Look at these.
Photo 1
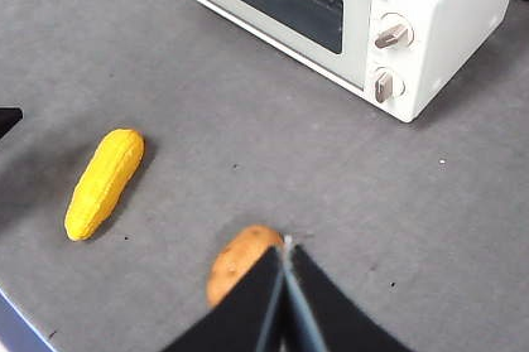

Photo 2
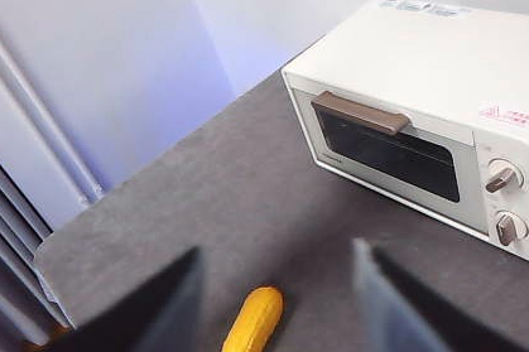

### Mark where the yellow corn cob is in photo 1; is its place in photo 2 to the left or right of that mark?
right

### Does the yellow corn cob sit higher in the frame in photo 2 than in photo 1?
no

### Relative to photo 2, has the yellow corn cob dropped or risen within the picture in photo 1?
risen

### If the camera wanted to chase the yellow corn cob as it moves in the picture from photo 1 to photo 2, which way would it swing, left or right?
right

